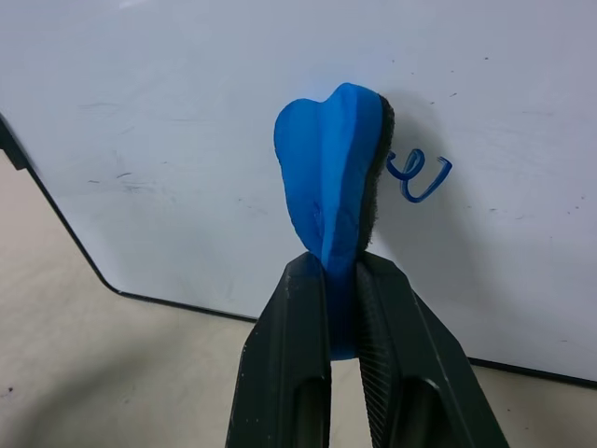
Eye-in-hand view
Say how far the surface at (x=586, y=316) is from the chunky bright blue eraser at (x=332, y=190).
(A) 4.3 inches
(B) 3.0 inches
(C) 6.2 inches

A

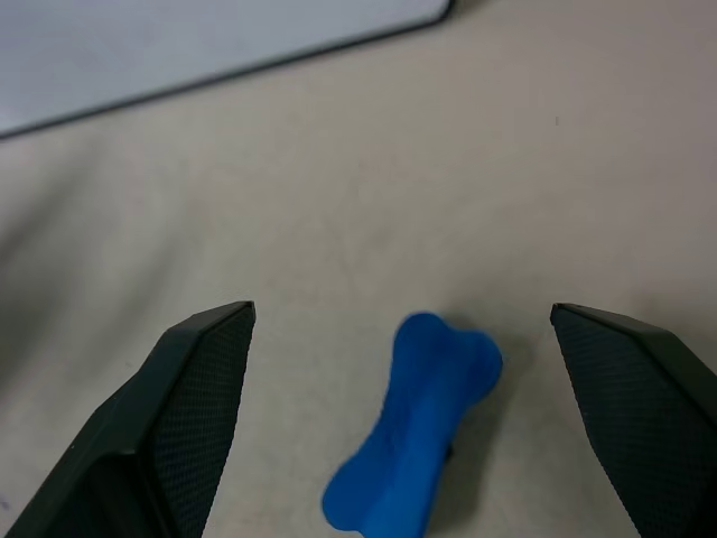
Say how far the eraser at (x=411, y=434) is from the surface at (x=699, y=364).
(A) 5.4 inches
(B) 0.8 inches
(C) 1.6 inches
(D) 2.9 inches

D

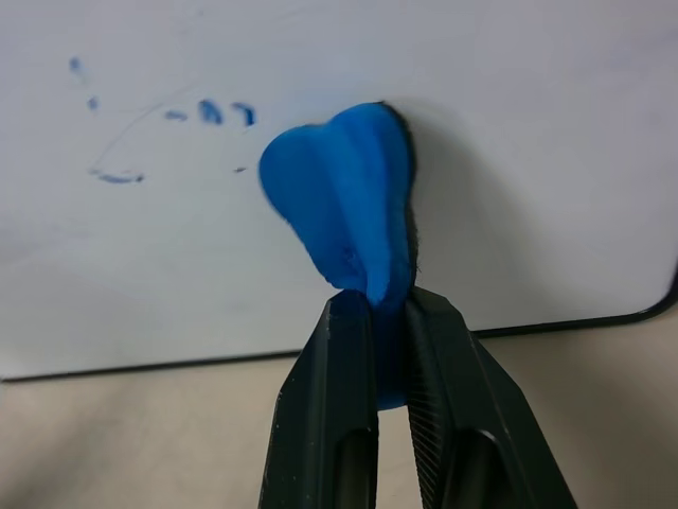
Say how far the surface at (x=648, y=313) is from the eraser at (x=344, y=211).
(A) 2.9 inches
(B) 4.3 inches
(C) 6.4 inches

B

